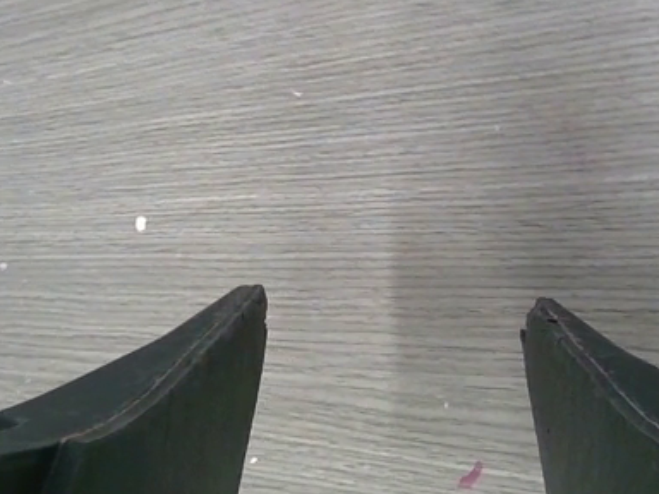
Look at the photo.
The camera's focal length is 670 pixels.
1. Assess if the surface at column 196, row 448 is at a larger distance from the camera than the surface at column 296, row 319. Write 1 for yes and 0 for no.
0
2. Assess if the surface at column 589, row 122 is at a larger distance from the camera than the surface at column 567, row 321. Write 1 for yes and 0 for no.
1
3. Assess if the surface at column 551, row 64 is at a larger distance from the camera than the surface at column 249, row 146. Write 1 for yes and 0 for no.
0
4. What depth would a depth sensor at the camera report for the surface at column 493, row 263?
Approx. 7.6 in
